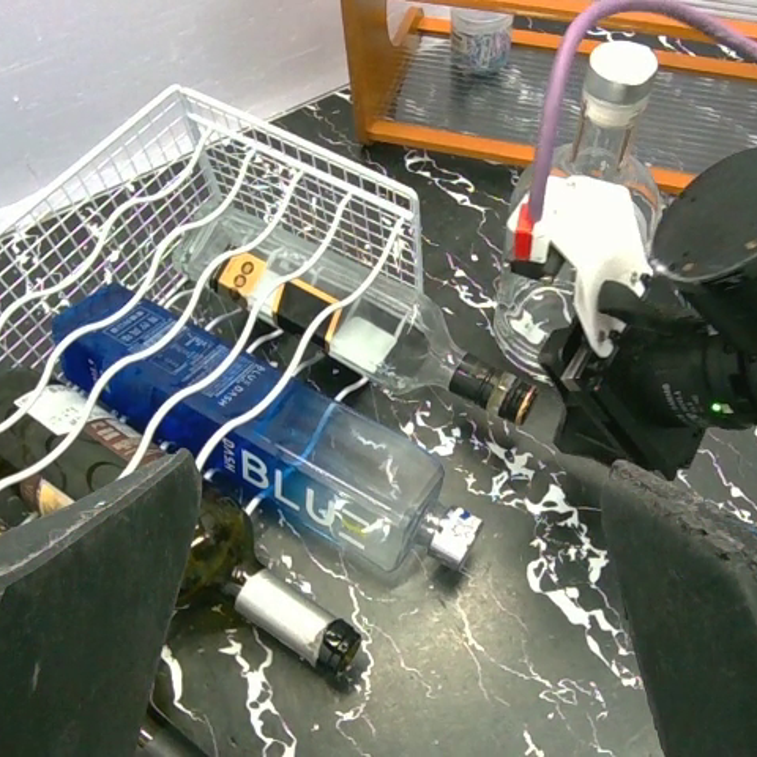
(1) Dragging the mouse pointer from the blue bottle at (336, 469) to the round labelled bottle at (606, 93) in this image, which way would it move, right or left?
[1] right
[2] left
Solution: 1
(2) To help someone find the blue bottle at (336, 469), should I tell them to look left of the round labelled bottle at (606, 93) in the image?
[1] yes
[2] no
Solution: 1
